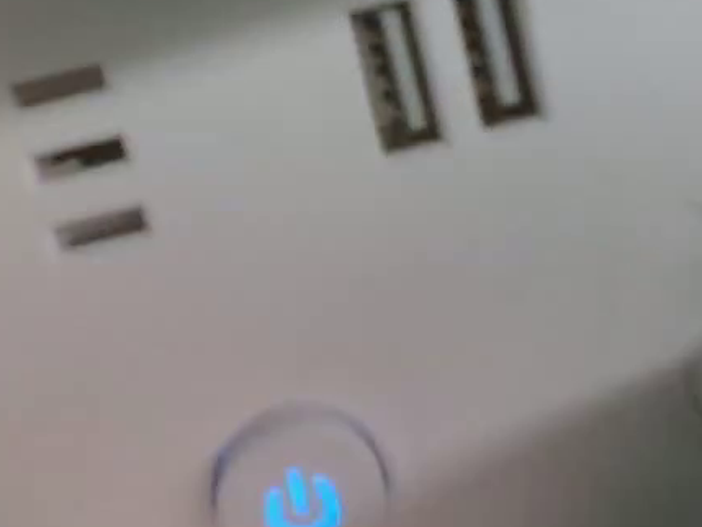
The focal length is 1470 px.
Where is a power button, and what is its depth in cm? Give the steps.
Location: (301, 490)
Edge pixels: (212, 498), (383, 469)
Apparent size = √((383 − 212)² + (498 − 469)²) = 173 px
True size ≈ 1.5 cm
Depth = focal length × true size ÷ apparent size = 1470 × 1.5 ÷ 173 = 12.7 cm
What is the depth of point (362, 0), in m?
0.125
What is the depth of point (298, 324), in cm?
13.0
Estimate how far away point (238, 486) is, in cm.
13.1
